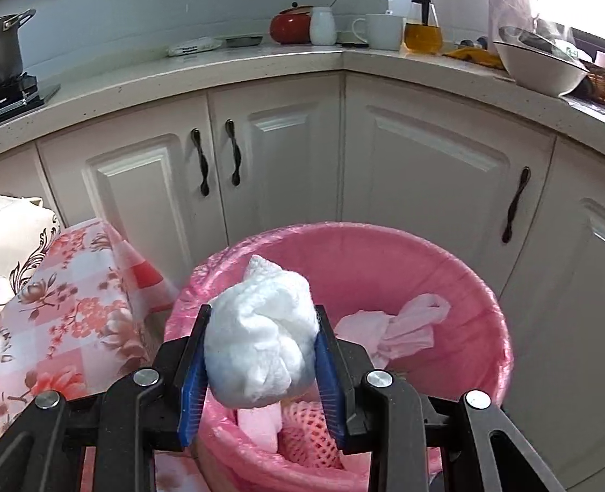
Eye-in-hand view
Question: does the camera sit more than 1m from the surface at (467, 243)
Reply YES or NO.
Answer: NO.

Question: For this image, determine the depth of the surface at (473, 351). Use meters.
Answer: 0.237m.

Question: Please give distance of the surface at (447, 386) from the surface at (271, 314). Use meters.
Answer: 0.253m.

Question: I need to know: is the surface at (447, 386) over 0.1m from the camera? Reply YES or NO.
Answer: YES.

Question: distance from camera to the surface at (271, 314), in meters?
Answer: 0.093m.

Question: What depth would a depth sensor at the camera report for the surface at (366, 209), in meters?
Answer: 0.750m.

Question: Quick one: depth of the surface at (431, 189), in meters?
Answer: 0.569m.

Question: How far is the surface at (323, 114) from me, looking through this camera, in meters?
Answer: 0.657m.

